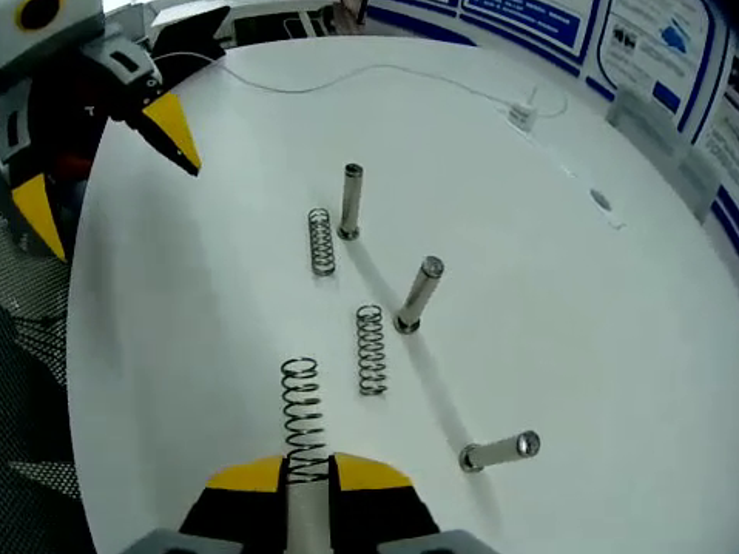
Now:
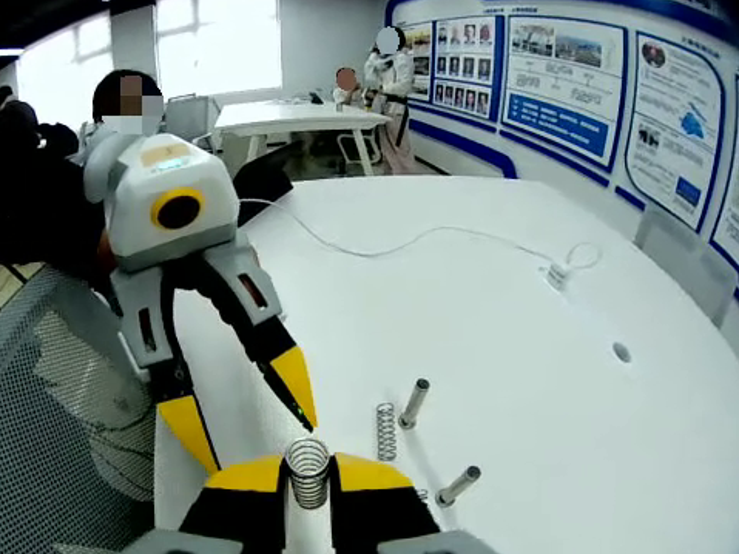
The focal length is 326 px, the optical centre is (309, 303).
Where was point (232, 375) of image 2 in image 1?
[144, 212]
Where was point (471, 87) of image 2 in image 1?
out of view
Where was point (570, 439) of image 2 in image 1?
[553, 267]
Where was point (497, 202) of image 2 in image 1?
[451, 58]
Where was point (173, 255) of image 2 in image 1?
[43, 53]
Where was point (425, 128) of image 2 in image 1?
[379, 13]
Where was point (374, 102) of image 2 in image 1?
out of view
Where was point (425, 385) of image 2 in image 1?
[356, 168]
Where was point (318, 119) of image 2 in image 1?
[261, 5]
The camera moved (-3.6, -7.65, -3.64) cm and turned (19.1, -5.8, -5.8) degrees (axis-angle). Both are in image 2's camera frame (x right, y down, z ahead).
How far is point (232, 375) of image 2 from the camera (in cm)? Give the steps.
Match in image 1: (144, 212)
Lens distortion: too large to triangulate
Depth ≈ 31.7 cm
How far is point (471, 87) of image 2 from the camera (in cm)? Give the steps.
Match in image 1: out of view, so can't triangulate
Depth ≈ 234.1 cm
